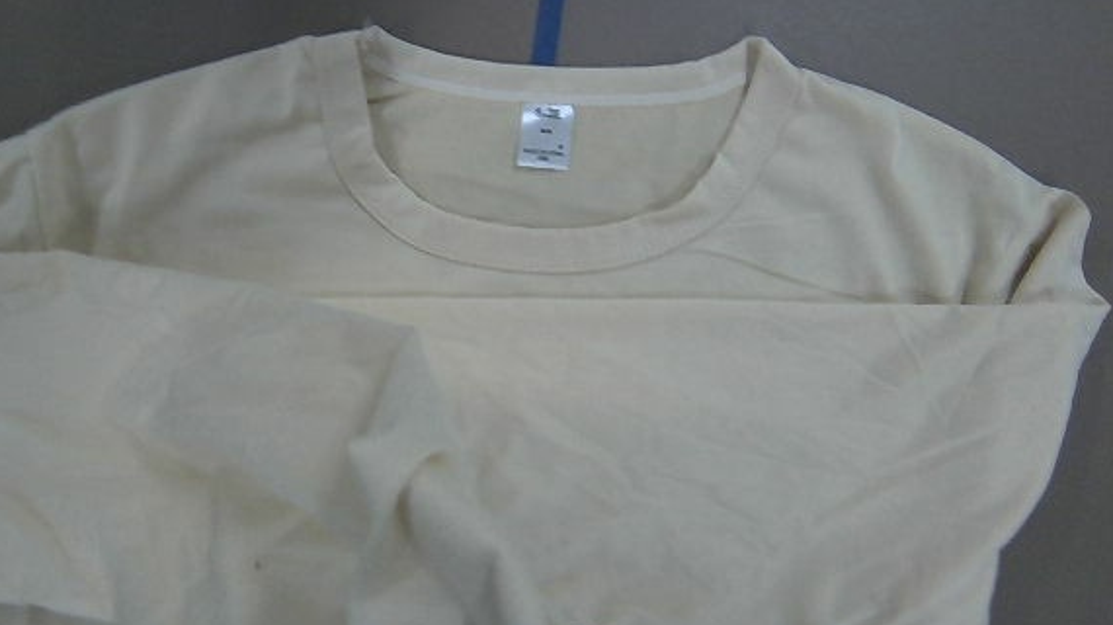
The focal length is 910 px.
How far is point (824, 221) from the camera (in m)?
0.359
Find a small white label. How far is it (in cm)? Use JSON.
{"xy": [545, 133], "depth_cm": 36.0}
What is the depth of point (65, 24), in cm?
36.3
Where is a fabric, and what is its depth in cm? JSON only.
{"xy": [186, 426], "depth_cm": 31.2}
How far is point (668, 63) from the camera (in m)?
0.363
